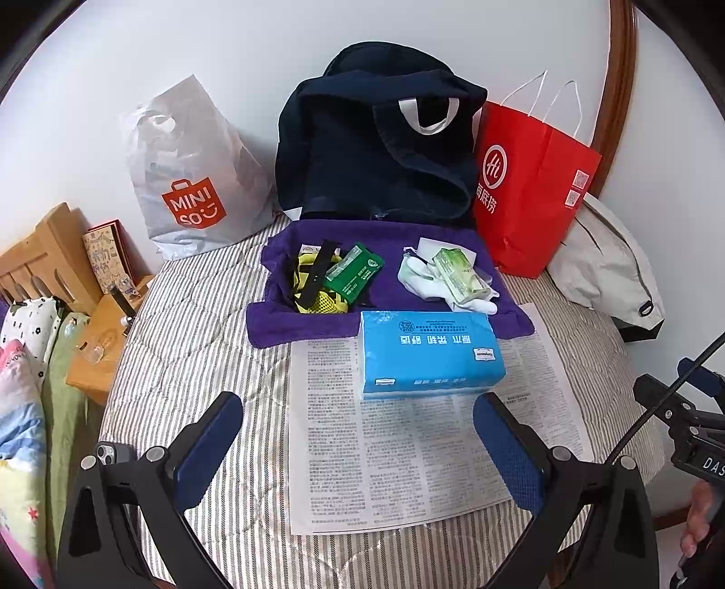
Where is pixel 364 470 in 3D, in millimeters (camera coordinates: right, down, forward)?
(6, 155, 247)

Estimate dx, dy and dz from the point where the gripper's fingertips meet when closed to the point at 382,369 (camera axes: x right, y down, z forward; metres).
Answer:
(0.023, 0.017, 0.132)

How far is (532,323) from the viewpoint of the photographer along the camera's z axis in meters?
0.370

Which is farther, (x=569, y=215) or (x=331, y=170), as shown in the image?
(x=331, y=170)

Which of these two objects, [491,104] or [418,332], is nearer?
[418,332]

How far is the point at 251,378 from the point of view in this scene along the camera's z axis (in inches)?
12.18

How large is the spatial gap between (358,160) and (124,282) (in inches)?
25.97

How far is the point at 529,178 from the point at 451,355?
0.971ft

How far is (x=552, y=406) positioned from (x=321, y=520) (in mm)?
313

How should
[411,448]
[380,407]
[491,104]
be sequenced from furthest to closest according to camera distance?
[491,104] > [380,407] > [411,448]

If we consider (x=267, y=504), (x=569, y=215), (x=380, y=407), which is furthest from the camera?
(x=569, y=215)

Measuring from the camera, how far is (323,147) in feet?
1.457

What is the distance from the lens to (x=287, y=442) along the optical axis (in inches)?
10.32

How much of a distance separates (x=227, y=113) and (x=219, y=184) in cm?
21.7

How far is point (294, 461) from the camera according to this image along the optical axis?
9.77 inches

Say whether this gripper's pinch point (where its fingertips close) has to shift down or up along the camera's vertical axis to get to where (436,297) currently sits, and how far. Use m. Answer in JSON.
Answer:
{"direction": "up", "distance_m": 0.058}

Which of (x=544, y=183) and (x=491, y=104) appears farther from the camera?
(x=491, y=104)

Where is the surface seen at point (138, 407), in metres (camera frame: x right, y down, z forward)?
(-0.284, 0.119, 0.263)

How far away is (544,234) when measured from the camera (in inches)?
14.67

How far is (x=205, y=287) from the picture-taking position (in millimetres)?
398

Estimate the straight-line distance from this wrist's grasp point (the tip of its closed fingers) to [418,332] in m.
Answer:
0.170

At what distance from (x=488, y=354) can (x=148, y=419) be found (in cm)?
41.1

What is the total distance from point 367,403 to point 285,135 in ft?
1.492

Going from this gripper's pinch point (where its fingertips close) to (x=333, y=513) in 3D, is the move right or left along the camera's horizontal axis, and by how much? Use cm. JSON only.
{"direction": "left", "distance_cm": 2.3}

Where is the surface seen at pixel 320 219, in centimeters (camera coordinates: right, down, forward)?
(-6.4, -16.2, 44.9)

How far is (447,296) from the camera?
0.344 meters

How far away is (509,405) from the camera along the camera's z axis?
0.296m
